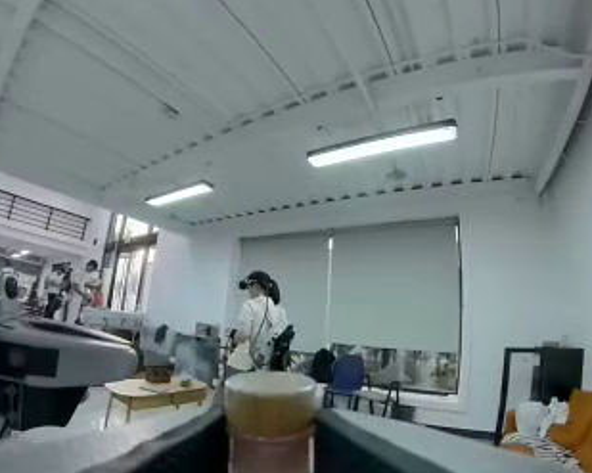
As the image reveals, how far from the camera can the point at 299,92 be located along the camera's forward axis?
2427mm

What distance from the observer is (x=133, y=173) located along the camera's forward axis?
3.857 meters

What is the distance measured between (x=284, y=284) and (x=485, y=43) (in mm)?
4195

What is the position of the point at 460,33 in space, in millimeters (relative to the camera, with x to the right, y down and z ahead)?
(1152, -1411, 1690)

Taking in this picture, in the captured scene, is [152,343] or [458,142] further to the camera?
[152,343]

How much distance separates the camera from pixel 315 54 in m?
2.034

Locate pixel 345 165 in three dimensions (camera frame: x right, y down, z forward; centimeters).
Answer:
(61.7, -87.6, 354.8)

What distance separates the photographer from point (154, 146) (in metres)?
3.227

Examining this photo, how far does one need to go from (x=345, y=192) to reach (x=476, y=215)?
5.989 feet

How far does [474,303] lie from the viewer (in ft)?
11.022

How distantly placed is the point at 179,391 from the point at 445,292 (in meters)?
3.542

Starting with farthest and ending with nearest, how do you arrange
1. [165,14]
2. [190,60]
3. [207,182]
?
[207,182], [190,60], [165,14]

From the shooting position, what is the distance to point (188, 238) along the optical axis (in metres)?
5.942

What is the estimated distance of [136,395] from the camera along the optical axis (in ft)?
6.919

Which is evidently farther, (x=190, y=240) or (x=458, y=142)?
(x=190, y=240)

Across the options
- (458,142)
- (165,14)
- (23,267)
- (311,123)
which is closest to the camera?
(165,14)

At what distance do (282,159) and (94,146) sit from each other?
241.6cm

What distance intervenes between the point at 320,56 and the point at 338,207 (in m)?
2.718

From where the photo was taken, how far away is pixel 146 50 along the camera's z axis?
75.24 inches

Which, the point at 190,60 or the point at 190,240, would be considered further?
the point at 190,240

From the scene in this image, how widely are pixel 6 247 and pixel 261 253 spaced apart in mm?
5896

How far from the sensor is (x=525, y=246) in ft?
10.465

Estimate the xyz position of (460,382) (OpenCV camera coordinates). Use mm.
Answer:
(2122, 1769, 3146)
